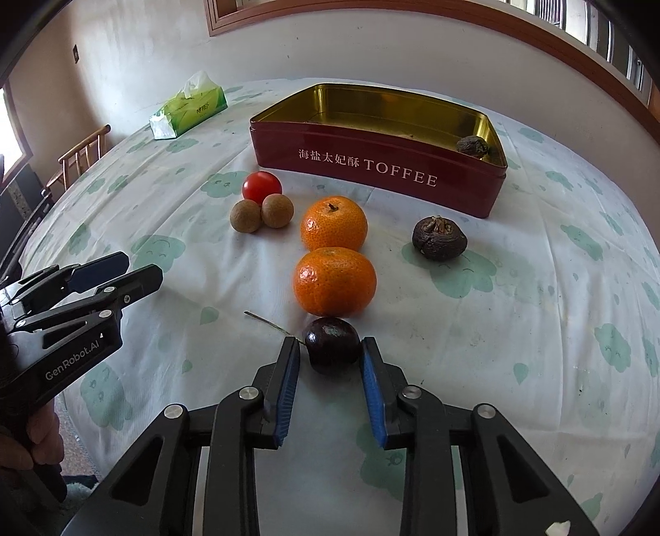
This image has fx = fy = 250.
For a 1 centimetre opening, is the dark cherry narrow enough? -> no
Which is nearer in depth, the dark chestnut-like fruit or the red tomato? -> The dark chestnut-like fruit is the nearer one.
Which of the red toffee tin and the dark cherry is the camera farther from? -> The red toffee tin, I'd say.
